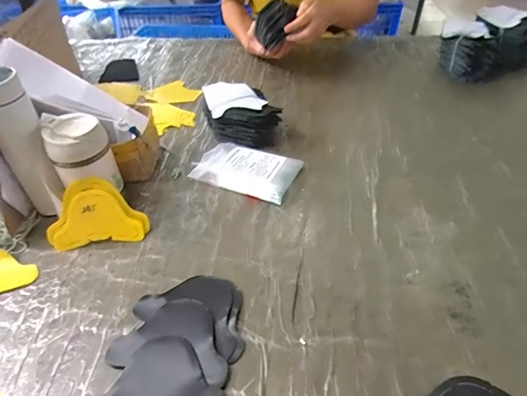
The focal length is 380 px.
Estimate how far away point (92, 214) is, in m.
0.560
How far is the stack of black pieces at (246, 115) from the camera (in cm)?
76.0
